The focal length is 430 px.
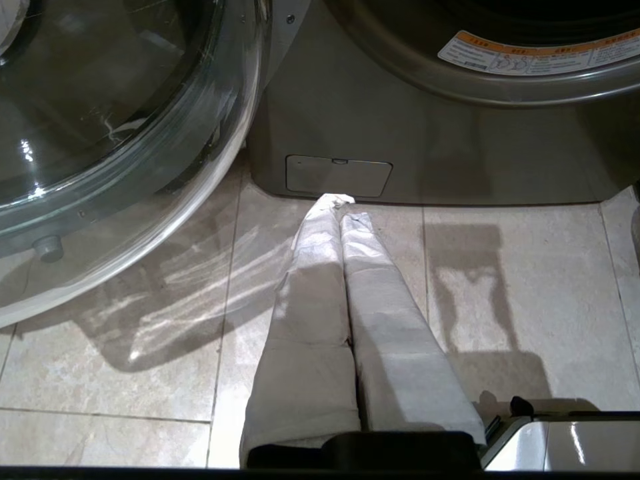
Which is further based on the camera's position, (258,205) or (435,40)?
(258,205)

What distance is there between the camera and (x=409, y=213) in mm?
784

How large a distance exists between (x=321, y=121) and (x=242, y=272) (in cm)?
29.1

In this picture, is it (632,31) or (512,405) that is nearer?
(632,31)

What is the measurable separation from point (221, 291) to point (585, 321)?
0.601 m

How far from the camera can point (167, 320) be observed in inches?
26.74

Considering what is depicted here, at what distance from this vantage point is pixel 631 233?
79.3 cm

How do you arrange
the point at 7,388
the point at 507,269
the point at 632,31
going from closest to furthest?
the point at 632,31
the point at 7,388
the point at 507,269

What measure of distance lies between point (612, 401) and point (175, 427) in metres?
0.665

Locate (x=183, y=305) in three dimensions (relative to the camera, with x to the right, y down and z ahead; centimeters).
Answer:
(-22.5, 10.6, 69.1)

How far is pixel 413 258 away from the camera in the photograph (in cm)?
75.1

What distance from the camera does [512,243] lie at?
2.537 feet

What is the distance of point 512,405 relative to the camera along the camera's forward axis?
65.1 centimetres

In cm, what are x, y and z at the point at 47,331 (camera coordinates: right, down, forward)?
(-43.6, 14.6, 65.9)

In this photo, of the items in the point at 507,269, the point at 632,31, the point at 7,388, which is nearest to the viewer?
the point at 632,31

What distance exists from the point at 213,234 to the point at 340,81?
1.202 feet

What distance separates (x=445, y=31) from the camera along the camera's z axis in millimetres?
471

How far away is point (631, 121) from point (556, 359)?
14.37 inches

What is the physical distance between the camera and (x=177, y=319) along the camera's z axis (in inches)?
26.82

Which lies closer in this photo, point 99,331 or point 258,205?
point 99,331

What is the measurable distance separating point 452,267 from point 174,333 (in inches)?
18.66

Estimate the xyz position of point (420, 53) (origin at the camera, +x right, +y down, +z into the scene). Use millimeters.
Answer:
(112, -211, 494)

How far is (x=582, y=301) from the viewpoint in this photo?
737mm
